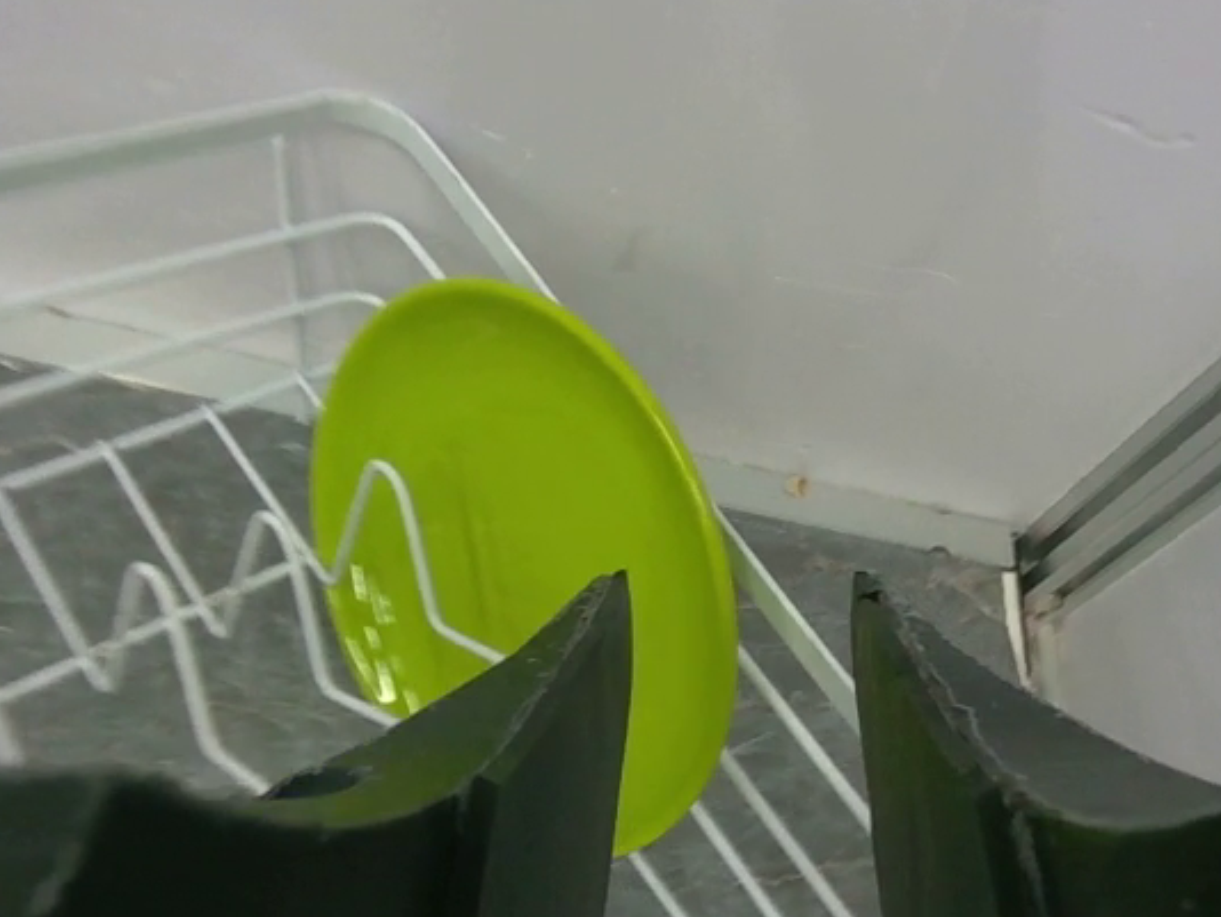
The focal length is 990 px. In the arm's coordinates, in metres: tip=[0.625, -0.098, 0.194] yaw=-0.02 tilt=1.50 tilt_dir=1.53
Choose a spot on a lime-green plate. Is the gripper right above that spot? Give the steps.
Lime-green plate: pixel (483, 394)
Going straight down, the gripper lands at: (537, 869)
Error right in the picture ~ -0.042 m
Error up in the picture ~ 0.086 m
Picture right, in the arm's axes = (cos(yaw), sin(yaw)) = (cos(-0.02), sin(-0.02)) = (1.000, -0.020)
Picture up, in the arm's axes = (-sin(yaw), cos(yaw)) = (0.020, 1.000)
Move = error right * picture right + error up * picture up = -0.042 * (1.000, -0.020) + 0.086 * (0.020, 1.000) = (-0.040, 0.087) m
Goal = tip + move = (0.625, -0.098) + (-0.040, 0.087) = (0.585, -0.011) m
Length of the move = sqrt((-0.040)**2 + 0.087**2) = 0.096 m
Lined up (within 0.02 m)? 0.096 >= 0.02, so no
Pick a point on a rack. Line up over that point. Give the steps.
Rack: pixel (289, 261)
Going straight down, the gripper lands at: (537, 869)
Error right in the picture ~ -0.109 m
Error up in the picture ~ 0.168 m
Picture right, in the arm's axes = (cos(yaw), sin(yaw)) = (cos(-0.02), sin(-0.02)) = (1.000, -0.020)
Picture up, in the arm's axes = (-sin(yaw), cos(yaw)) = (0.020, 1.000)
Move = error right * picture right + error up * picture up = -0.109 * (1.000, -0.020) + 0.168 * (0.020, 1.000) = (-0.106, 0.170) m
Goal = tip + move = (0.625, -0.098) + (-0.106, 0.170) = (0.519, 0.072) m
Length of the move = sqrt((-0.106)**2 + 0.170**2) = 0.200 m
Already lined up (within 0.02 m)? 0.200 >= 0.02, so no
